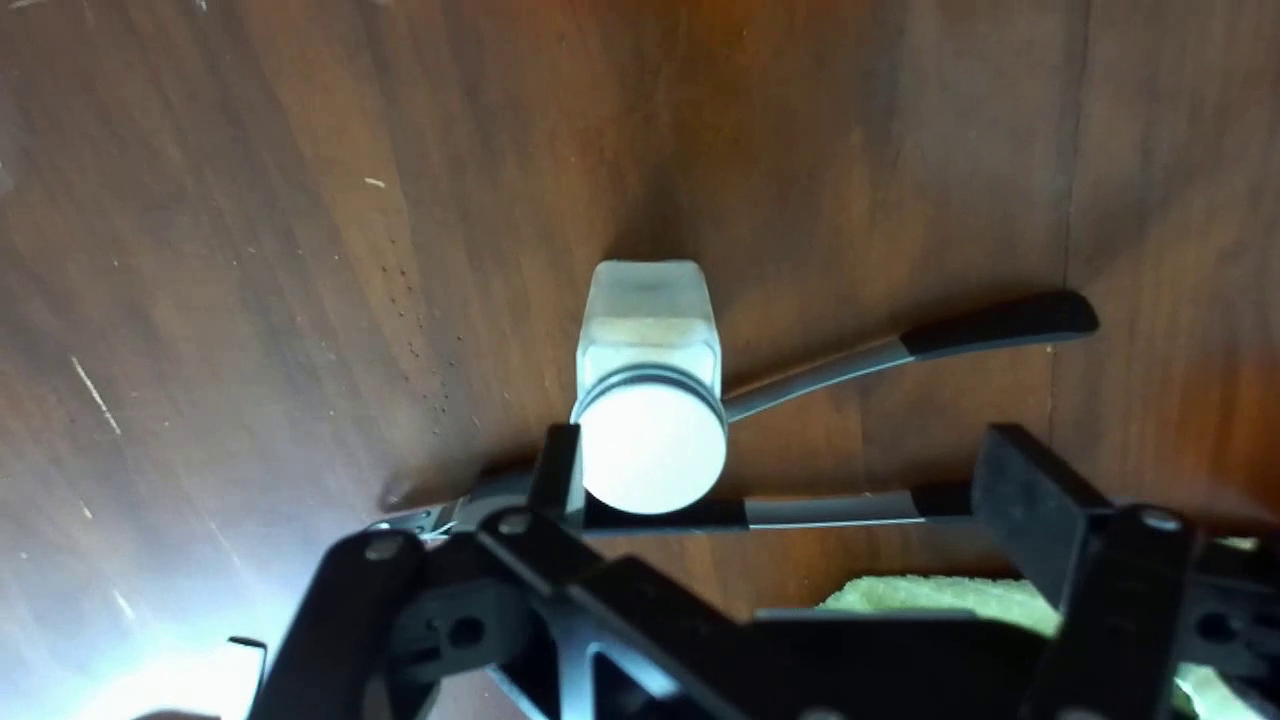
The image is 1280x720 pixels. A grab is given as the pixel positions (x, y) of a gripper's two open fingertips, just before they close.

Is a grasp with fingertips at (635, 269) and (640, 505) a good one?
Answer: Yes

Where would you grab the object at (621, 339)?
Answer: [[543, 397], [754, 395]]

